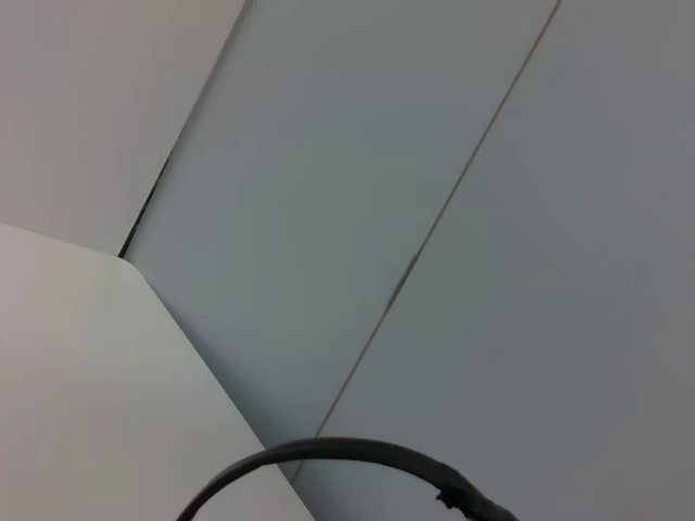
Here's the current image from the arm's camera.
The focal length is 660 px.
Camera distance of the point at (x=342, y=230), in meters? 0.574m
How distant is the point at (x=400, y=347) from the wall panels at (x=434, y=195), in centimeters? 12.1cm
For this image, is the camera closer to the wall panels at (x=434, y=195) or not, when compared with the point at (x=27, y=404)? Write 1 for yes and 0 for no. 0
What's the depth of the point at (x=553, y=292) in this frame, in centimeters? 42.0cm
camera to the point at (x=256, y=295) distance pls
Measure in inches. 25.0in
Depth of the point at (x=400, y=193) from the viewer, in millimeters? 538mm
